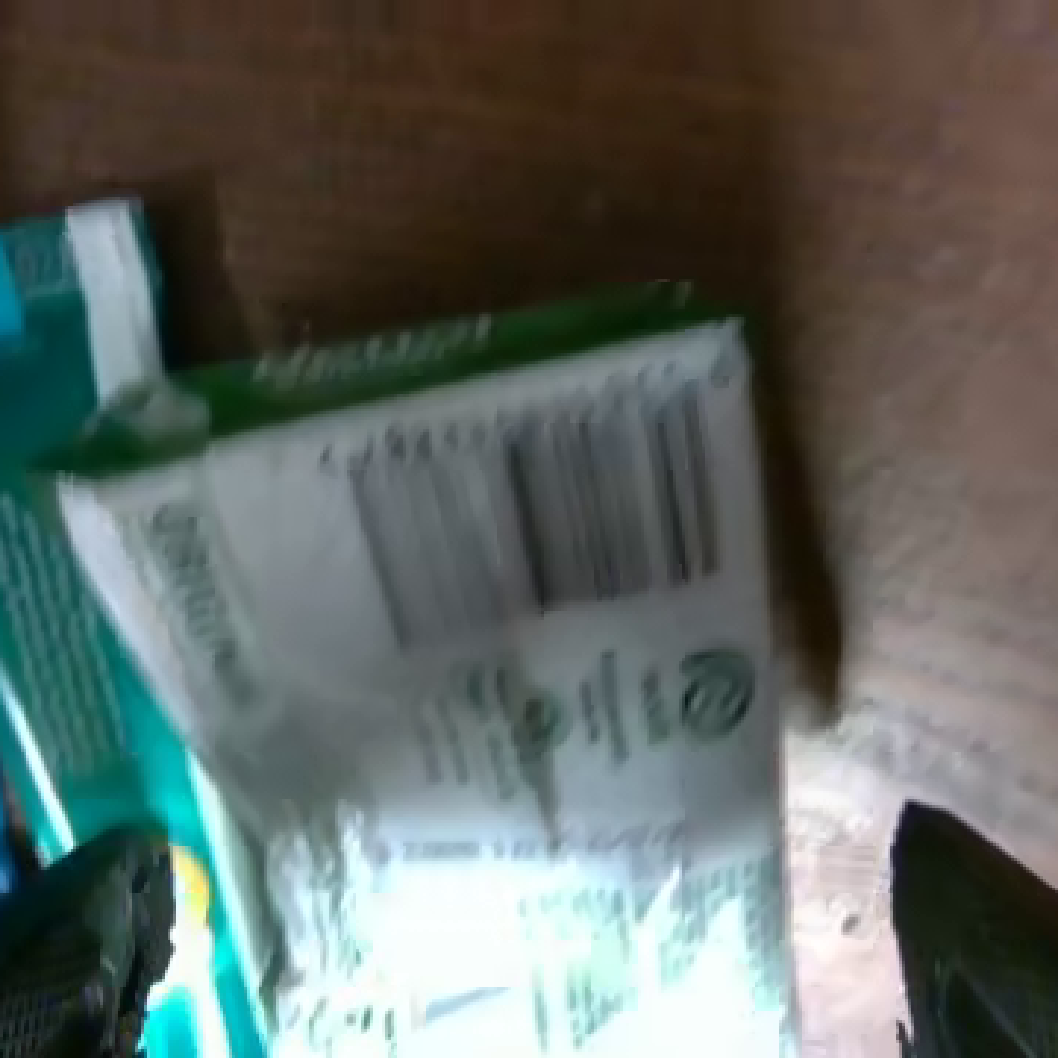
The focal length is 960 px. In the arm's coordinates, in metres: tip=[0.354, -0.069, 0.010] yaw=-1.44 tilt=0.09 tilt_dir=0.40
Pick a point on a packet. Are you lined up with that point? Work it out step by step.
Packet: at (415, 527)
Where the gripper would land: (486, 876)
Error right in the image ≈ -0.006 m
Error up in the image ≈ 0.040 m
Image right, in the arm's axes = (cos(yaw), sin(yaw)) = (cos(-1.44), sin(-1.44)) = (0.130, -0.991)
Image up, in the arm's axes = (-sin(yaw), cos(yaw)) = (0.991, 0.130)
Move = error right × image right + error up × image up = -0.006 × (0.130, -0.991) + 0.040 × (0.991, 0.130) = (0.039, 0.011) m
Goal = tip + move = (0.354, -0.069) + (0.039, 0.011) = (0.393, -0.058) m
Length of the move = √(0.039² + 0.011²) = 0.041 m
Lined up (within 0.02 m)? 0.041 ≥ 0.02, so no
